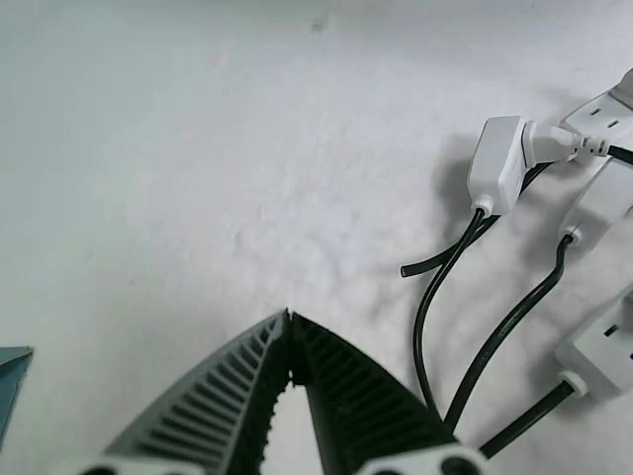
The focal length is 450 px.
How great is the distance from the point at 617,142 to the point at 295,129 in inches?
6.37

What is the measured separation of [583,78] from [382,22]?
125 mm

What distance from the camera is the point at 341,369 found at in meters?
0.104

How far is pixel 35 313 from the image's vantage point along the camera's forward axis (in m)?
0.224

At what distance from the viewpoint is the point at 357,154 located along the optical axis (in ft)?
0.805

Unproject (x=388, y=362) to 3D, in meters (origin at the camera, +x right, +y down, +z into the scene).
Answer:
(0.035, 0.056, 0.192)

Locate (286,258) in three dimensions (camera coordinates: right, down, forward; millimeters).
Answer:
(-10, 13, 220)

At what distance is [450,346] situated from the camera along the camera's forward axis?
19.3 centimetres

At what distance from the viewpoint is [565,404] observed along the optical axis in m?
0.177

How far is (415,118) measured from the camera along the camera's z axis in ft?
0.833

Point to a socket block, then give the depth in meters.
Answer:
(495, 163), 0.206 meters

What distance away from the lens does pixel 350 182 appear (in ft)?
0.779

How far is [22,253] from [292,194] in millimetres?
148

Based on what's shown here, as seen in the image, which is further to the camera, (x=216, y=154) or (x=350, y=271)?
(x=216, y=154)

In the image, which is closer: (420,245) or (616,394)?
(616,394)

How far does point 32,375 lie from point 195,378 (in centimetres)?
15.5

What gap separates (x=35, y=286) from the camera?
231 millimetres

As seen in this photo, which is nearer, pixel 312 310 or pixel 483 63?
pixel 312 310
